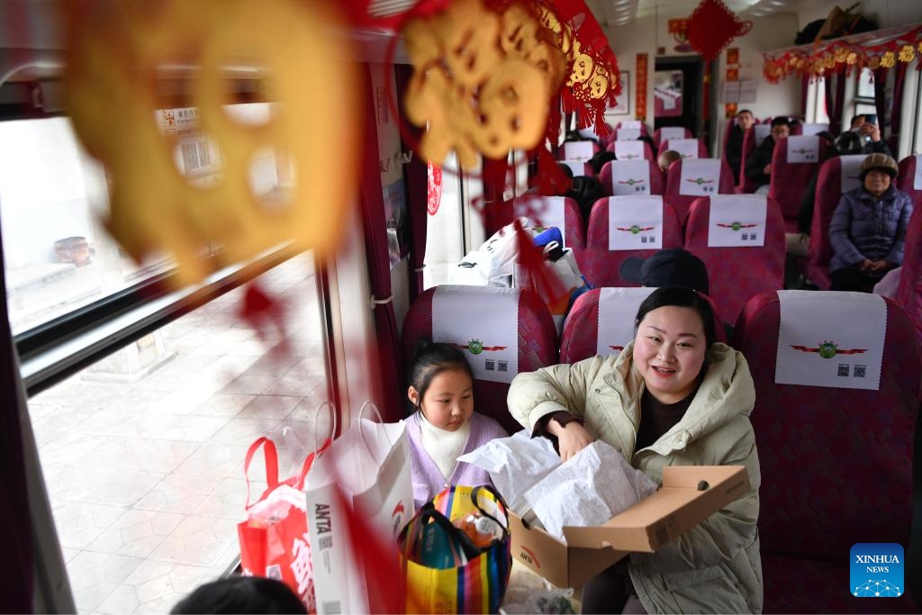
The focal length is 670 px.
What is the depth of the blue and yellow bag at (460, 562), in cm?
120.1
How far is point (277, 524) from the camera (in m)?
1.210
